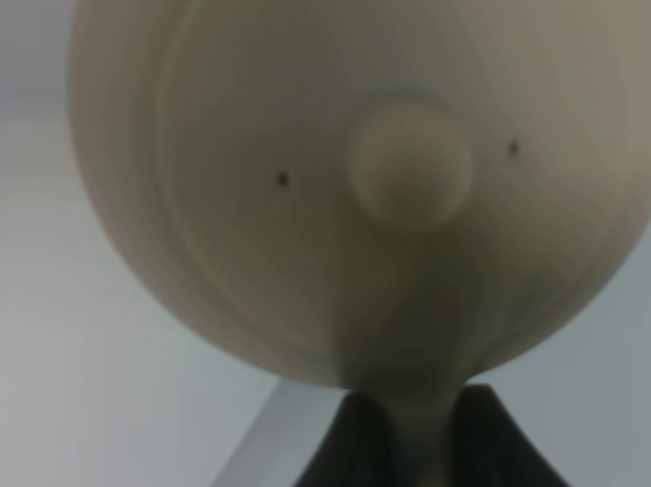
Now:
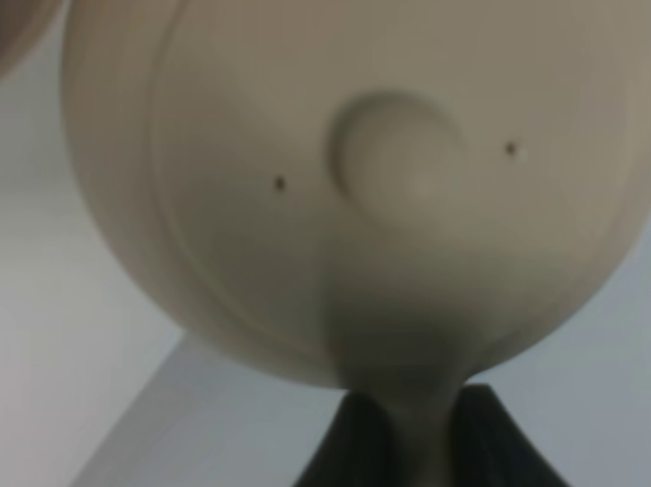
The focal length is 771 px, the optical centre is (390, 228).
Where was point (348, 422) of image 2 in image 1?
on the gripper
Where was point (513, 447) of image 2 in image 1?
on the gripper
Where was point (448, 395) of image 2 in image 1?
on the gripper
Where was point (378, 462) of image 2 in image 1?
on the gripper
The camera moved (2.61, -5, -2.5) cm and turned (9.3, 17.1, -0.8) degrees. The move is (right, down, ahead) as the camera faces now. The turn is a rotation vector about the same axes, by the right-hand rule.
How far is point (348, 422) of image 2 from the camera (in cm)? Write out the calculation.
In image 1: it moves with the camera, so can't triangulate
Estimated depth: about 10.3 cm
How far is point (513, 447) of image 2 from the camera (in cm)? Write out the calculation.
In image 1: it moves with the camera, so can't triangulate
Estimated depth: about 9.6 cm
